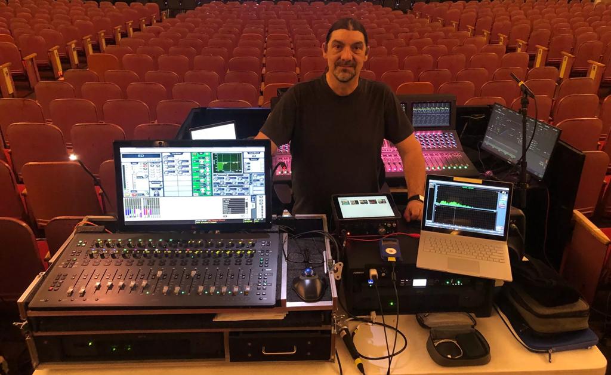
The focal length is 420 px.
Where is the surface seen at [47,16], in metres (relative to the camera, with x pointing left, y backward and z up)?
(5.29, -8.67, 3.50)

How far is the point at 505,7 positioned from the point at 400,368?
39.1 feet

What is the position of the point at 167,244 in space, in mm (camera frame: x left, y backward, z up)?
(472, -1447, -195)

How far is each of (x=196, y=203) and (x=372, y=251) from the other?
648 millimetres

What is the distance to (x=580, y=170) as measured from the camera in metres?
2.32

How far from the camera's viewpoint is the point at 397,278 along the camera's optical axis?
4.67 feet

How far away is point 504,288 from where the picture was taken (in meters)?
1.49

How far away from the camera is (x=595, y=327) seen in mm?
2428

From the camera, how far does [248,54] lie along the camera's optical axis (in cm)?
642

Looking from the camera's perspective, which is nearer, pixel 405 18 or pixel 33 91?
pixel 33 91

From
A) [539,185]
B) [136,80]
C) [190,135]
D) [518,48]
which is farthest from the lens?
[518,48]

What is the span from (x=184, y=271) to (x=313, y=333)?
44cm

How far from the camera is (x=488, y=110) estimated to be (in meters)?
3.04

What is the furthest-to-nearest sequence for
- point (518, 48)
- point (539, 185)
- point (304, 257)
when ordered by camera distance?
point (518, 48) > point (539, 185) > point (304, 257)

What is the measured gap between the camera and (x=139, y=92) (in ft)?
15.2

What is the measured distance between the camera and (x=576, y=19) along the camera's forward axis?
30.6 ft

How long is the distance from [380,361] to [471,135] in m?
2.28

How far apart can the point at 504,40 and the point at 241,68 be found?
6.04 meters

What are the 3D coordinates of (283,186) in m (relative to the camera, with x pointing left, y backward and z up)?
(0.13, -2.46, 0.01)

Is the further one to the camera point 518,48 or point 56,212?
point 518,48

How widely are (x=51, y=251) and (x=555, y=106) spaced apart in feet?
15.0

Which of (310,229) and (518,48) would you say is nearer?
(310,229)

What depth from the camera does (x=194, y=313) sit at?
4.04 feet
